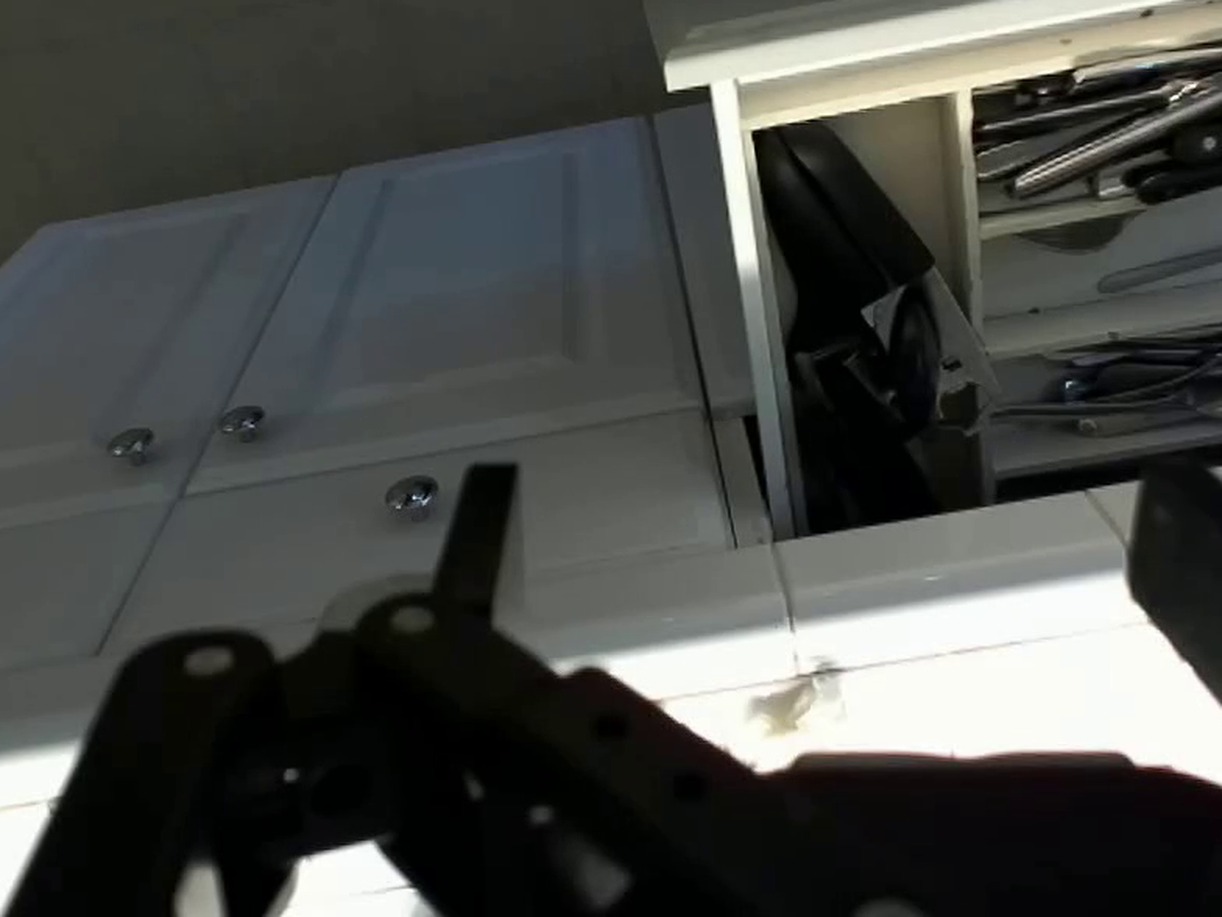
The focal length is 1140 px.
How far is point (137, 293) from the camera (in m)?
1.045
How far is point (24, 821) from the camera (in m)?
0.556
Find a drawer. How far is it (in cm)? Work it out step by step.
Position in the image: (268, 545)
Edge pixels: (142, 575), (715, 478)
Size in the image = √((715 − 142)² + (575 − 478)²) = 581 px
Physical size ≈ 32.9 cm
Depth = focal length × physical size ÷ size in the image = 1140 × 32.9 ÷ 581 = 64.6 cm
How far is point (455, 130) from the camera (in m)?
1.238
